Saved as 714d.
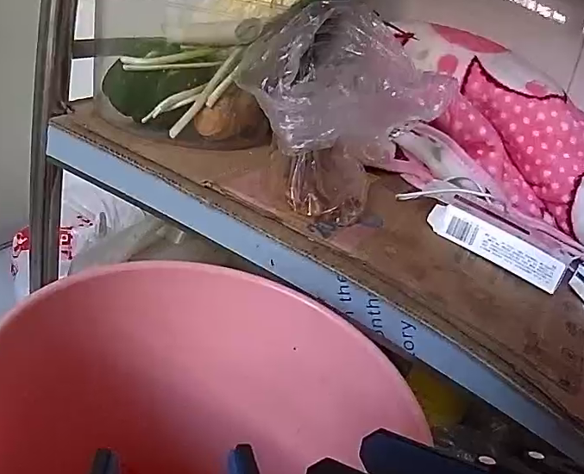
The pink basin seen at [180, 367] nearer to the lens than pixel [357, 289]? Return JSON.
{"estimate": true}
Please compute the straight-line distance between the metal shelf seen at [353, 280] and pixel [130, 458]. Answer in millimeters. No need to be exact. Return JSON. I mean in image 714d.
{"estimate_mm": 208}
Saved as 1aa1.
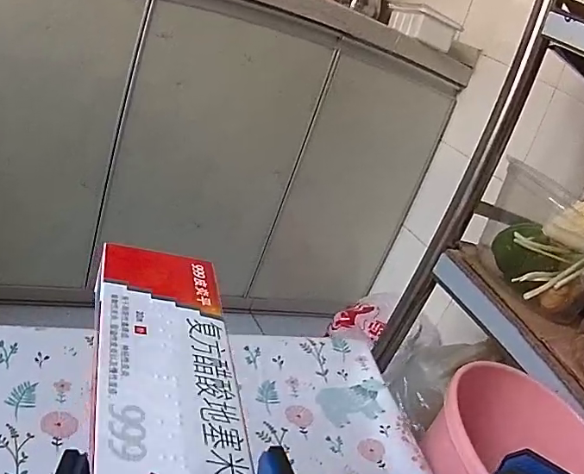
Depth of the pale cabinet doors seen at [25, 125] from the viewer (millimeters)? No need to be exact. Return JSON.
{"estimate_mm": 854}
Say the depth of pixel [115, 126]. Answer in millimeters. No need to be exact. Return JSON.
{"estimate_mm": 941}
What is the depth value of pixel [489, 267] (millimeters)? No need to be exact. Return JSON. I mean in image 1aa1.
{"estimate_mm": 727}
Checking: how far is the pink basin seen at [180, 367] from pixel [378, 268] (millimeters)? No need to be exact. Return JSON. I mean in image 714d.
{"estimate_mm": 156}
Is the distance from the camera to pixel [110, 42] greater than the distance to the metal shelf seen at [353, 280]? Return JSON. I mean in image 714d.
{"estimate": true}
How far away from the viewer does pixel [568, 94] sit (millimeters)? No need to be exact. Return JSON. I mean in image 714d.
{"estimate_mm": 611}
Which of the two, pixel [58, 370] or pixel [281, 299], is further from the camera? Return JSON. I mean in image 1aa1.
{"estimate": "pixel [281, 299]"}
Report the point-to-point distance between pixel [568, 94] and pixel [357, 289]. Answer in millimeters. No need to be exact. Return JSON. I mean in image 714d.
{"estimate_mm": 449}
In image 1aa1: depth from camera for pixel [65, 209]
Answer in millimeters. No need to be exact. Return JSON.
{"estimate_mm": 975}
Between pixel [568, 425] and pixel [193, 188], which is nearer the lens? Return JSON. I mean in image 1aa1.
{"estimate": "pixel [568, 425]"}
